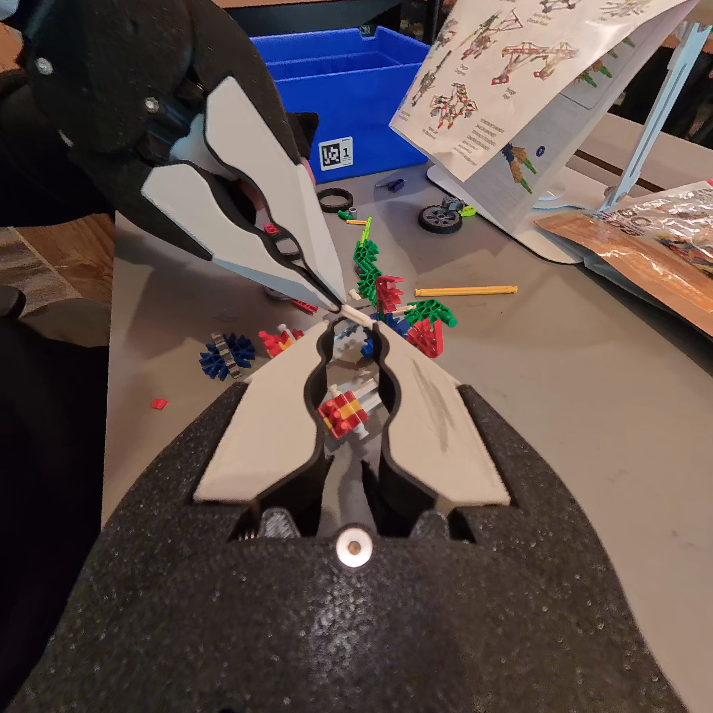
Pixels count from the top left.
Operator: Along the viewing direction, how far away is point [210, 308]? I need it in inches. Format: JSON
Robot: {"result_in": 10}
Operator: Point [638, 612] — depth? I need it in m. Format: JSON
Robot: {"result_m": 0.14}
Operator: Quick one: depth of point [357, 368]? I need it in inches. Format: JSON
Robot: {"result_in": 8}
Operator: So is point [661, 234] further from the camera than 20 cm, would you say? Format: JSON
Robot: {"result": true}
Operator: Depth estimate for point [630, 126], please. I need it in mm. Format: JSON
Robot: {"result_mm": 466}
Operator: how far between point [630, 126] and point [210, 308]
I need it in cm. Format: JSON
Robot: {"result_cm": 67}
